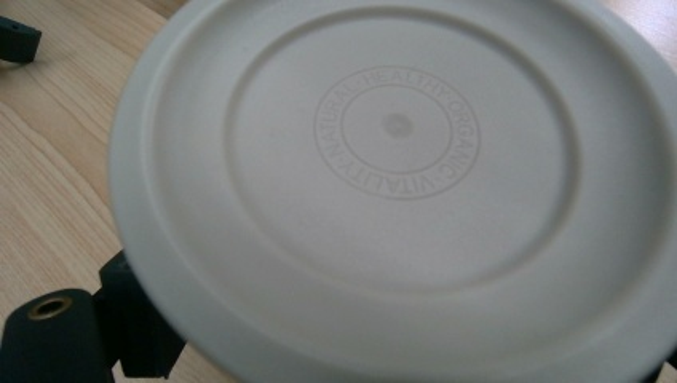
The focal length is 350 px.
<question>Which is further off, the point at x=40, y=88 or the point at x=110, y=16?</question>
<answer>the point at x=110, y=16</answer>
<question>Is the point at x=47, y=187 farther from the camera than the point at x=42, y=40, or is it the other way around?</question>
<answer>the point at x=42, y=40</answer>
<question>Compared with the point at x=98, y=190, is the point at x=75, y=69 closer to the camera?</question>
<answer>no</answer>
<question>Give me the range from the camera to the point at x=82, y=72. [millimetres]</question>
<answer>roughly 204 millimetres</answer>
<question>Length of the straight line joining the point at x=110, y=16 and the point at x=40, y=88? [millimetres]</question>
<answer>roughly 69 millimetres</answer>
